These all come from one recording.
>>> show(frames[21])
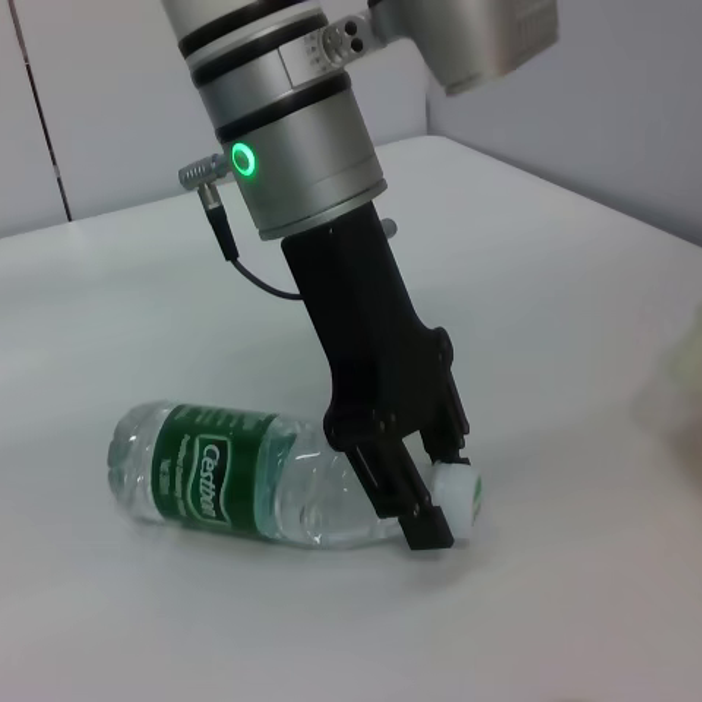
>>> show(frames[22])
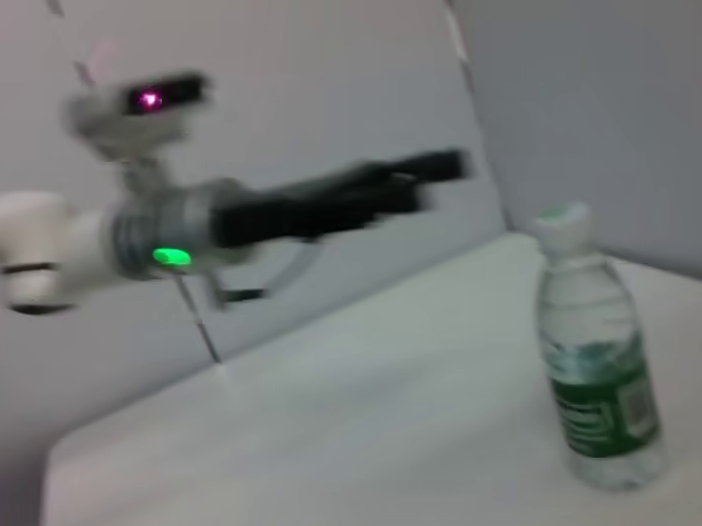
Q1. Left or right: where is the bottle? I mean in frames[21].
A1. left

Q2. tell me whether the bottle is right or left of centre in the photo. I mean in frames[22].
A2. right

